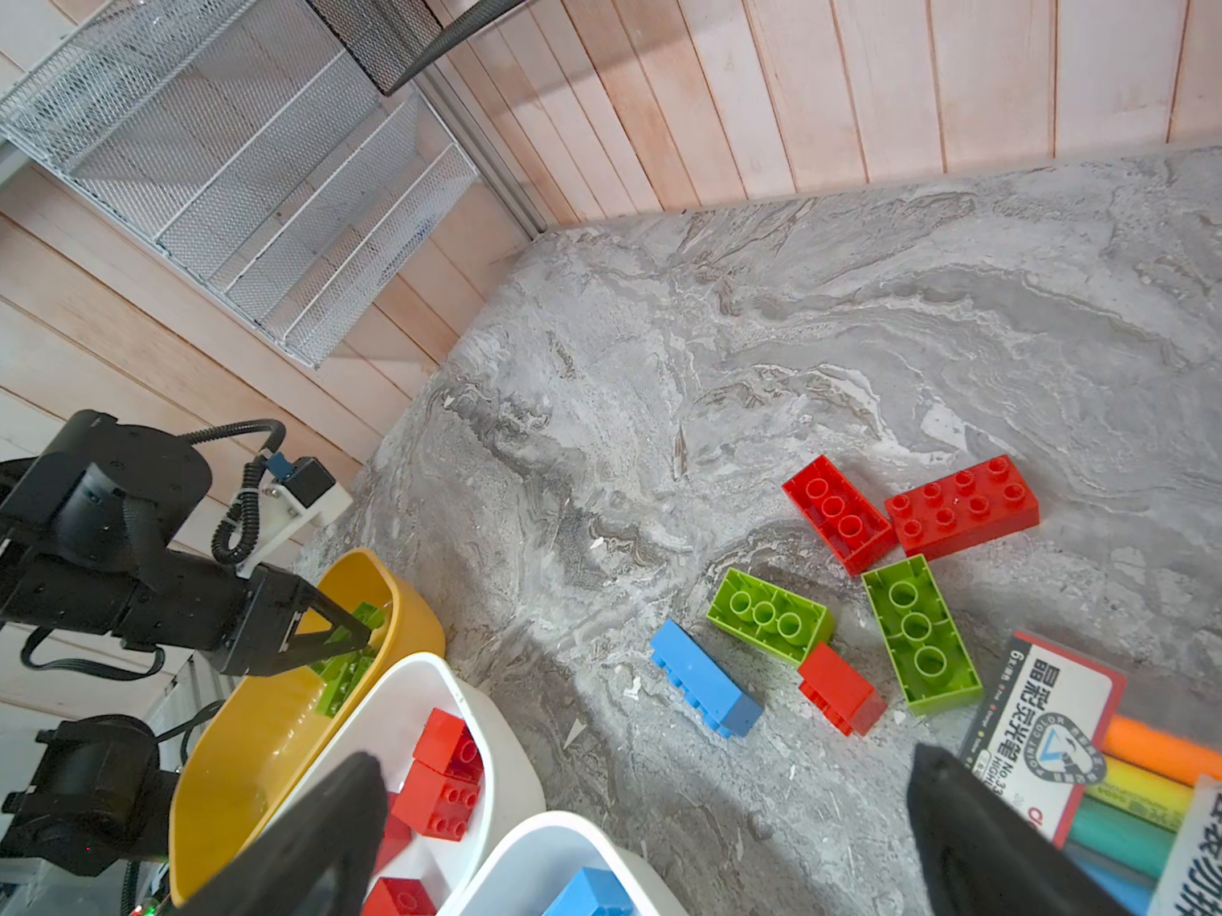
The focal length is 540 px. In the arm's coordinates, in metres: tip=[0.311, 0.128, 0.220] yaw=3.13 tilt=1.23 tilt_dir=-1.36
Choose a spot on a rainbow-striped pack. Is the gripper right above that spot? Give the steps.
Rainbow-striped pack: pixel (1208, 822)
Going straight down, the gripper lands at: (885, 884)
Error right in the image ~ 0.113 m
Error up in the image ~ 0.010 m
Image right, in the arm's axes = (cos(yaw), sin(yaw)) = (cos(3.13), sin(3.13)) = (-1.000, 0.012)
Image up, in the arm's axes = (-sin(yaw), cos(yaw)) = (-0.012, -1.000)
Move = error right * image right + error up * image up = 0.113 * (-1.000, 0.012) + 0.010 * (-0.012, -1.000) = (-0.113, -0.009) m
Target = tip + move = (0.311, 0.128) + (-0.113, -0.009) = (0.198, 0.119) m
Distance to move = sqrt((-0.113)**2 + (-0.009)**2) = 0.113 m
Lined up (within 0.02 m)? 0.113 >= 0.02, so no
